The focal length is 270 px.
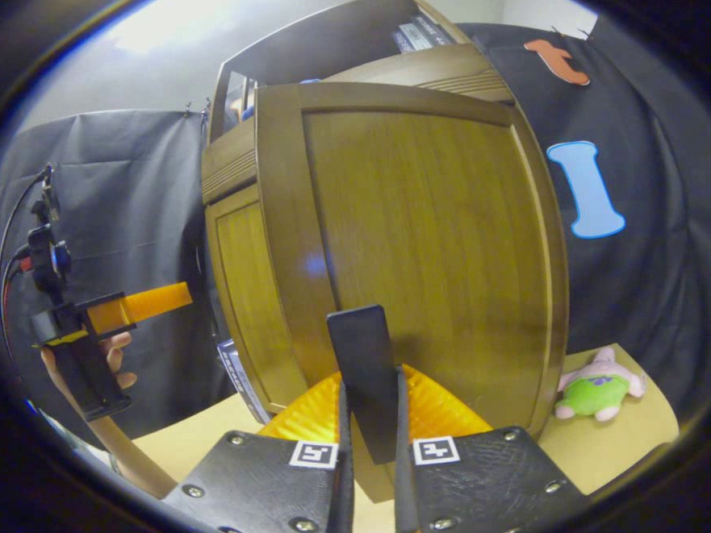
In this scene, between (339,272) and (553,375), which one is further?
(553,375)

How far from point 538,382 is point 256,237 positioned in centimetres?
46.6

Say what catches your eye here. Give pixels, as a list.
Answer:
- plush toy (597, 386)

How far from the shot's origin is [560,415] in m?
0.305

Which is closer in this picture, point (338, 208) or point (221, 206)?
point (338, 208)

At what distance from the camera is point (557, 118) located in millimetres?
439

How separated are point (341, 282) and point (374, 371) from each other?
0.064 metres

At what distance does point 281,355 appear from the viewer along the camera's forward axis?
0.409 meters

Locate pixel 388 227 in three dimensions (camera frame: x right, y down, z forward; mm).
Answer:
(21, -28, 163)

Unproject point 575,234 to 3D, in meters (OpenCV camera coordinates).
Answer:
(0.574, -0.097, 0.493)

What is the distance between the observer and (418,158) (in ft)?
0.546

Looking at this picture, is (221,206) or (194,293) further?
(194,293)

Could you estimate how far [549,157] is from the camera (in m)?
0.488

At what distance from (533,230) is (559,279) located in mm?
70

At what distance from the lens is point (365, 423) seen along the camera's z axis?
0.379 feet

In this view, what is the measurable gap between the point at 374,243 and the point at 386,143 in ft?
0.266

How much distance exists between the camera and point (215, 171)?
16.16 inches

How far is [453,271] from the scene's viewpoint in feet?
0.578
